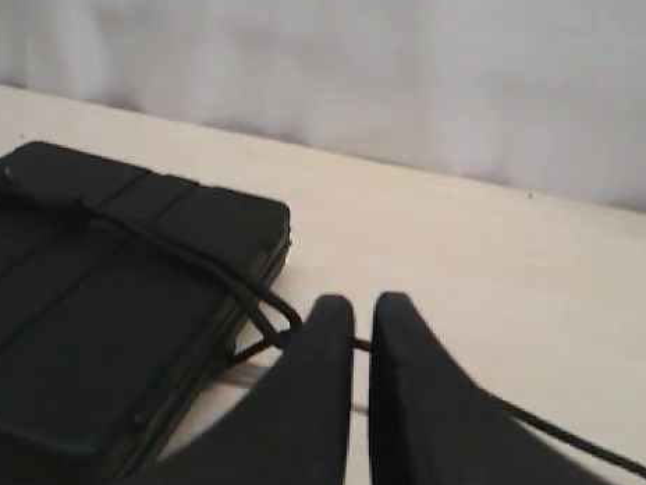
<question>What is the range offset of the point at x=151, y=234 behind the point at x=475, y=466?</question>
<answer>~35cm</answer>
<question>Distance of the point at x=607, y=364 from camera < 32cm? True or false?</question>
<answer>false</answer>
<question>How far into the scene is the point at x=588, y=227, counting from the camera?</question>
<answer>~65cm</answer>
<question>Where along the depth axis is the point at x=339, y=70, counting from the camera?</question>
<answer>~68cm</answer>
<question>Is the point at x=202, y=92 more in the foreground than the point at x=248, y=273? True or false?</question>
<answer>false</answer>
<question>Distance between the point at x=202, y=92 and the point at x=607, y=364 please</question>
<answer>~48cm</answer>
